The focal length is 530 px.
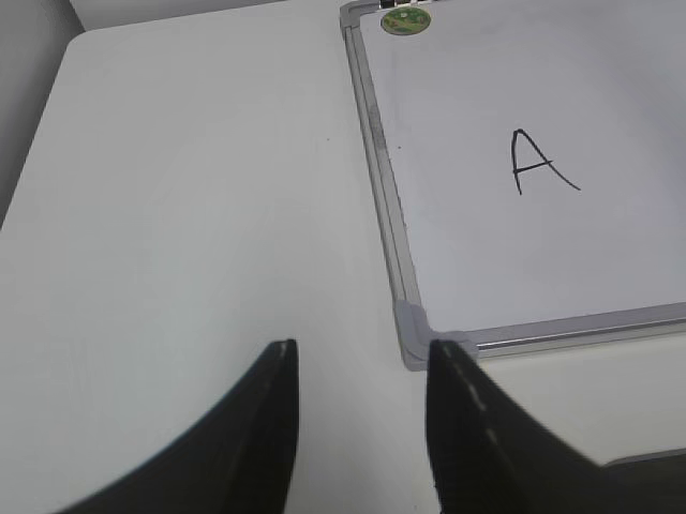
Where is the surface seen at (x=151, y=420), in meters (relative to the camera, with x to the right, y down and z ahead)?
(-0.129, 0.121, 0.357)

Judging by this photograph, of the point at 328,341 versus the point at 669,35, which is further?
the point at 669,35

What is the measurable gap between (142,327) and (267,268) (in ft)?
0.34

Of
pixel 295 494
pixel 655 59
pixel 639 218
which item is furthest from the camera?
pixel 655 59

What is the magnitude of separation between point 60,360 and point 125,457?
0.10 metres

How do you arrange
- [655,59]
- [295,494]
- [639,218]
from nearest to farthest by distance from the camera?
[295,494] → [639,218] → [655,59]

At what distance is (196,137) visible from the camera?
0.52 m

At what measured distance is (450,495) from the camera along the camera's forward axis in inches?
3.80

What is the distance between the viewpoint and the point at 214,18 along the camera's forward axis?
651 mm

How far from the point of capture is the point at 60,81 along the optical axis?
1.971 ft

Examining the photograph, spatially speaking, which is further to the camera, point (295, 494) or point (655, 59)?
point (655, 59)

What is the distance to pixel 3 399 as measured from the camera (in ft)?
1.23

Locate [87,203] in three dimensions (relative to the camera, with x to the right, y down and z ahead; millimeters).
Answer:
(-232, -32, 483)

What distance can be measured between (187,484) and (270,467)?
0.080 ft

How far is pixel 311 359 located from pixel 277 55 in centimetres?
36.9

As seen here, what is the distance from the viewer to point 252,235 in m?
0.44

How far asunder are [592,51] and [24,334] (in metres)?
0.57

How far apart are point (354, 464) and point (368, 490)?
0.057 ft

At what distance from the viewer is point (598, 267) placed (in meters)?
0.39

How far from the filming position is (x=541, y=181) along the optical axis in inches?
17.35

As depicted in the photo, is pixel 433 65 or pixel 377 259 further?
pixel 433 65

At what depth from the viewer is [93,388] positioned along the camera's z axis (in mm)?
374

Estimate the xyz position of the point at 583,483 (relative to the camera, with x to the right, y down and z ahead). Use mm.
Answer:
(30, 31, 67)
